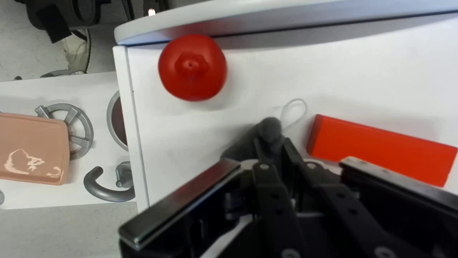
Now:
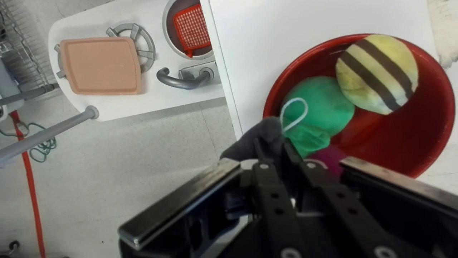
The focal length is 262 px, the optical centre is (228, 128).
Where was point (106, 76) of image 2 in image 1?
[23, 159]
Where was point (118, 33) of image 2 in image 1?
[50, 113]
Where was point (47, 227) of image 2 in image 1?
out of view
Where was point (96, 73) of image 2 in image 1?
[11, 153]
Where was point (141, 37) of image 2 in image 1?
[78, 121]
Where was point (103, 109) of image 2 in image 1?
[13, 196]
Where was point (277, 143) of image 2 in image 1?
on the gripper
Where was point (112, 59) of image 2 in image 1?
[35, 141]
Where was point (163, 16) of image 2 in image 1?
[110, 103]
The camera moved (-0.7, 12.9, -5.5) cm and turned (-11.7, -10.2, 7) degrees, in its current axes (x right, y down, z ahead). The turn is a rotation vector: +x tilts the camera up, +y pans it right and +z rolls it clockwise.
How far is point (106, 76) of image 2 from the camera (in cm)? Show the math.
In image 1: (23, 159)
Lens distortion: small
Without the rotation = (23, 159) rotated by (11.7, 10.2, -7) degrees = (93, 124)
Disparity in y = 124 - 76 = 48 px
Pixels from centre = 124 - 128 = -4 px
Depth = (focal length · move down - pixels from centre · move ahead) / disparity = (262 · 12.9 - (-4) · (-5.5)) / 48 = (3379.8 - 22) / 48 = 3357.8 / 48 = 70.0 cm
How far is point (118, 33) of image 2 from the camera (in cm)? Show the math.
In image 1: (50, 113)
Lens distortion: small
Without the rotation = (50, 113) rotated by (11.7, 10.2, -7) degrees = (105, 80)
Disparity in y = 80 - 33 = 47 px
Pixels from centre = 80 - 128 = -48 px
Depth = (focal length · move down - pixels from centre · move ahead) / disparity = (262 · 12.9 - (-48) · (-5.5)) / 47 = (3379.8 - 264) / 47 = 3115.8 / 47 = 66.3 cm
